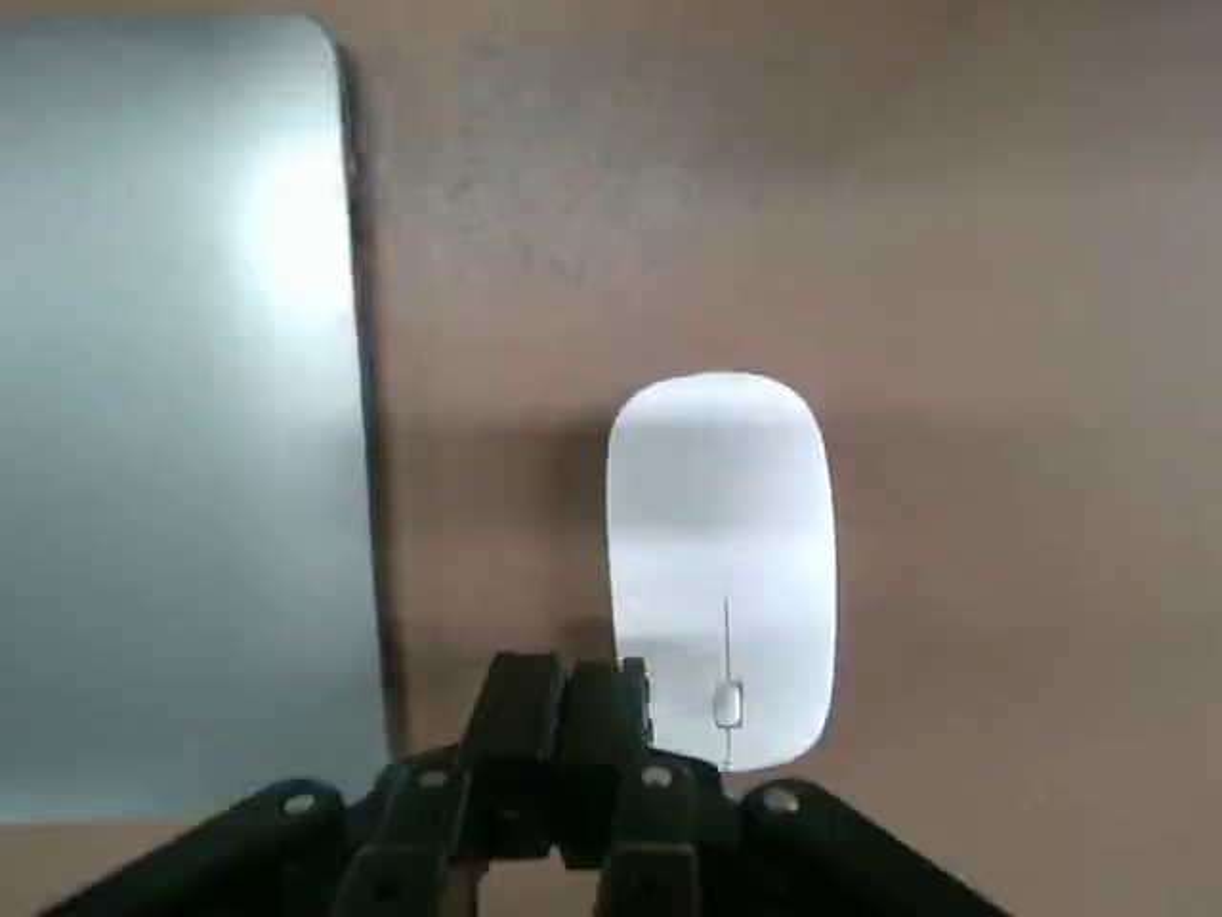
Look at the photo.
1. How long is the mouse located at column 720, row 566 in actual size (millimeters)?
110 mm
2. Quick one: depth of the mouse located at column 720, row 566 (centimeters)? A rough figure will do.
19 cm
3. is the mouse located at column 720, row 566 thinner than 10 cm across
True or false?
true
